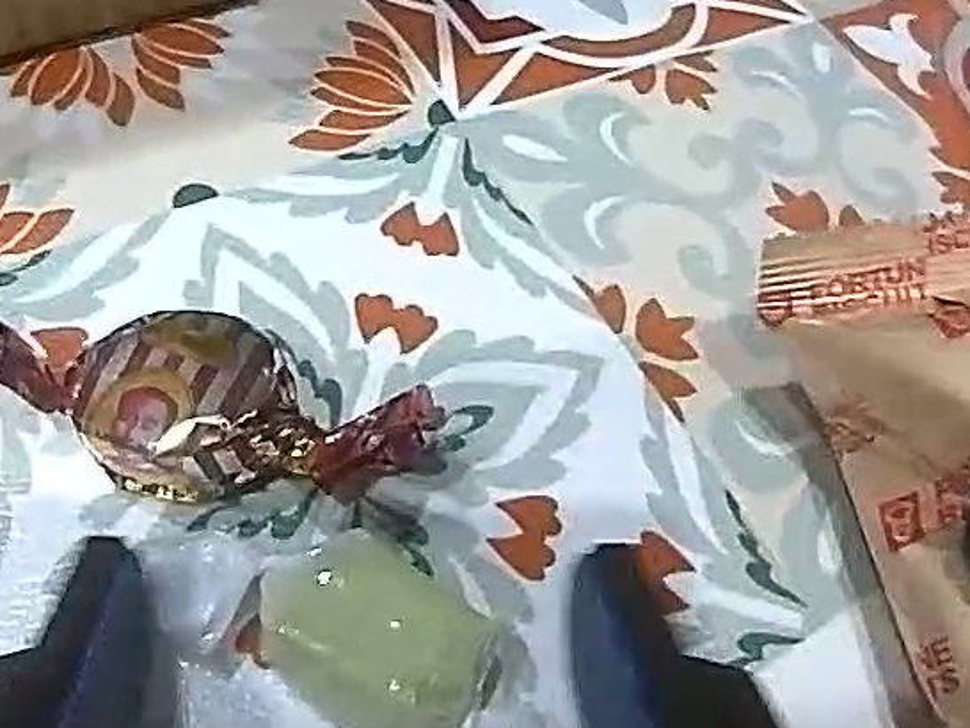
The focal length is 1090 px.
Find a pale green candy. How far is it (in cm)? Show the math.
Pixel: (384, 652)
Endpoints: (276, 566), (467, 716)
Span in the image = sqrt((467 - 276)^2 + (716 - 566)^2) = 243 px
Real span ≈ 2.8 cm
Depth = focal length * real span / span in the image = 1090 * 2.8 / 243 = 12.6 cm
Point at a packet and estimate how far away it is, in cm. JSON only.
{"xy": [956, 340], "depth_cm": 11.5}
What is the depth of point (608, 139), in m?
0.18
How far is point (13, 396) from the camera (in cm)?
14.0
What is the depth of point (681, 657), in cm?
9.6
